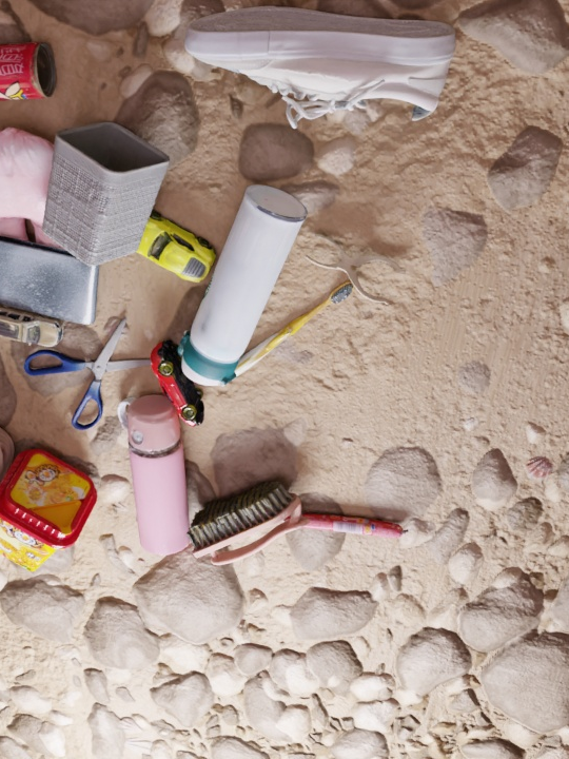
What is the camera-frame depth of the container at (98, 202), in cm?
98.2
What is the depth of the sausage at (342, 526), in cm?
117.4
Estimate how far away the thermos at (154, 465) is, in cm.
117.4
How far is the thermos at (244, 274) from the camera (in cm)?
102.6
